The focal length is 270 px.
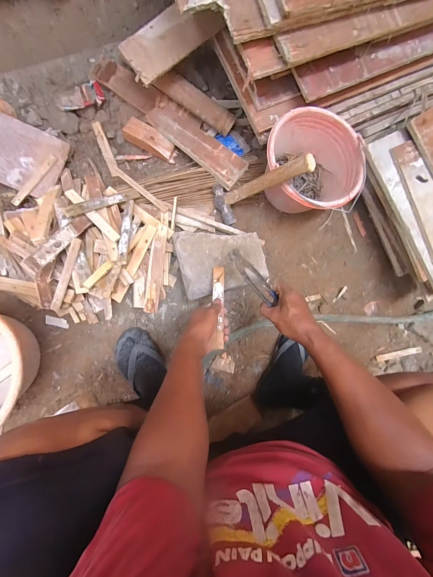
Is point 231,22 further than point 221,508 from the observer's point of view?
Yes

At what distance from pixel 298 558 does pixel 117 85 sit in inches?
40.09

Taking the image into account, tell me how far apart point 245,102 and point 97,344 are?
2.345 feet

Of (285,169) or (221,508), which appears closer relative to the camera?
(221,508)

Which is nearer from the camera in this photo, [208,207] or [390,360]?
[208,207]

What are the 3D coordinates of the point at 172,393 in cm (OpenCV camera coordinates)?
(-6.2, 14.5, 37.1)

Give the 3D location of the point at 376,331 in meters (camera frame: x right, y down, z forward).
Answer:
(0.507, 0.137, 0.847)

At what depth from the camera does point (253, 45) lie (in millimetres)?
555

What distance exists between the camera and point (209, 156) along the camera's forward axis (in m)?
0.745

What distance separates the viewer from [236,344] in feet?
2.521

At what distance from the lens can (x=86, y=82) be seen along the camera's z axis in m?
0.752

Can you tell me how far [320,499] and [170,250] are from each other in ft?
1.838

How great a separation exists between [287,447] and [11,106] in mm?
1028

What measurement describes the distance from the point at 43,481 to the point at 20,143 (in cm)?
78.2

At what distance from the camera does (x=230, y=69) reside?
2.243 feet

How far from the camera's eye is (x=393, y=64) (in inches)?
26.08

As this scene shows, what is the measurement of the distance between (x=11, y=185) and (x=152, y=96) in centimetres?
45.5

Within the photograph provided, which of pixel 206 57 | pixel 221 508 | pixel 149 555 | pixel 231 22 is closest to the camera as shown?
pixel 149 555

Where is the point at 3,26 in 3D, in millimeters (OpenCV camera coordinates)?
(-493, -607, 619)

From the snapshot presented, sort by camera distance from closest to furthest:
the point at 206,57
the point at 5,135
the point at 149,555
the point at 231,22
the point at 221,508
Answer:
the point at 149,555 < the point at 221,508 < the point at 231,22 < the point at 5,135 < the point at 206,57

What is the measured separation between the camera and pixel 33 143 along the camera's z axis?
0.694 metres

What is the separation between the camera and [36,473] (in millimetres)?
242

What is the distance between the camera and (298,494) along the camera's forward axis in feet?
0.971
